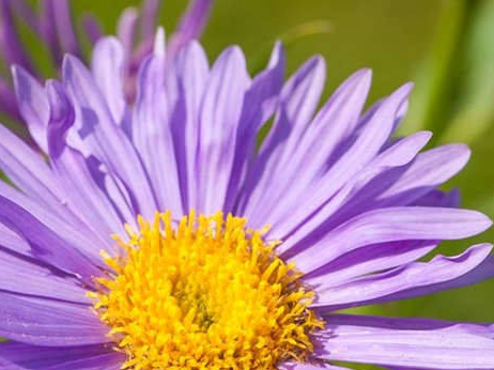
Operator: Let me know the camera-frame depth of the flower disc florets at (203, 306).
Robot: 12cm
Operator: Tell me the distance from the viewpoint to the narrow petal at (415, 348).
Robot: 11cm
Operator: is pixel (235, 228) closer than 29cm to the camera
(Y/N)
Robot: Y
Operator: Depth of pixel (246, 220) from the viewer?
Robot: 12cm
